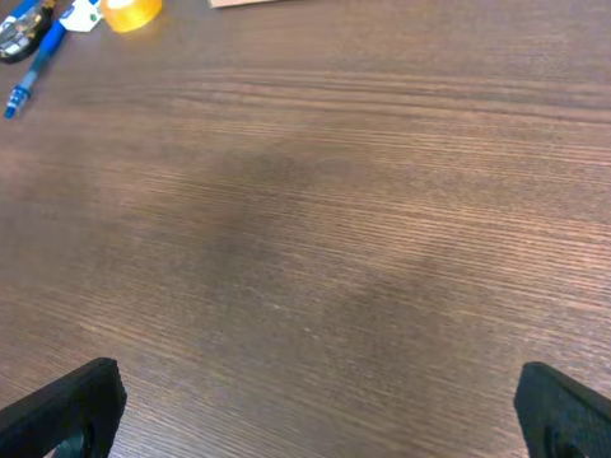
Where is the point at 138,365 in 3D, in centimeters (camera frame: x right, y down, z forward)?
(-8.6, 7.0, 21.5)

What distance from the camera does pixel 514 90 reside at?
0.23 metres

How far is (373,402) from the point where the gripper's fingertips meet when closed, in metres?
0.09

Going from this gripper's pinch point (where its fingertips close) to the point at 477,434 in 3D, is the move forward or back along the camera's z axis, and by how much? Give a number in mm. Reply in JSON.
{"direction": "forward", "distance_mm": 62}

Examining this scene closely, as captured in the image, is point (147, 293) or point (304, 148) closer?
point (147, 293)

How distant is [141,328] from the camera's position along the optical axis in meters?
0.23

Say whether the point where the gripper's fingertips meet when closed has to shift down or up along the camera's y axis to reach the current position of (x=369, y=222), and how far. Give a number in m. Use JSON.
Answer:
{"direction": "up", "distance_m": 0.038}

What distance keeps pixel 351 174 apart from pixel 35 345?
0.21 meters

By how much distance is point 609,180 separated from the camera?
191mm

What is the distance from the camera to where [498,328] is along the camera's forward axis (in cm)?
17.3

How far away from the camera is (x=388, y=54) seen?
10.98 inches

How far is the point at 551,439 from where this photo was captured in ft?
0.26

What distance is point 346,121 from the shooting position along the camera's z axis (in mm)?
259

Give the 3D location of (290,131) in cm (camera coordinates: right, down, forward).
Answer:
(-0.9, -6.3, 26.8)

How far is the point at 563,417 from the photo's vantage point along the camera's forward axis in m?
0.07

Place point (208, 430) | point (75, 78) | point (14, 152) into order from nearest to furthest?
point (208, 430)
point (14, 152)
point (75, 78)

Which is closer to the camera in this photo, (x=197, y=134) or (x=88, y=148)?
(x=197, y=134)

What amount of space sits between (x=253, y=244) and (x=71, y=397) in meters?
0.16

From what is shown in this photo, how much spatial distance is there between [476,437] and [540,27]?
243 millimetres

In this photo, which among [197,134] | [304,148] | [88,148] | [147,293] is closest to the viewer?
[147,293]

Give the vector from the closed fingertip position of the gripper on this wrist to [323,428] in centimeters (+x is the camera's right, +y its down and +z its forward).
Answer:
(0.5, 5.0, 8.0)

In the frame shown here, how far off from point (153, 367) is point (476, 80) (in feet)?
0.80

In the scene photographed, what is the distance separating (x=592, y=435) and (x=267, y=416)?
0.464 feet

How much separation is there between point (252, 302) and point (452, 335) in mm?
99

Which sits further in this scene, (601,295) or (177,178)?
(177,178)

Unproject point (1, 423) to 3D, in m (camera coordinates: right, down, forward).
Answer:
(-0.047, 0.030, 0.065)

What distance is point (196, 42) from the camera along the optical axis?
1.165ft
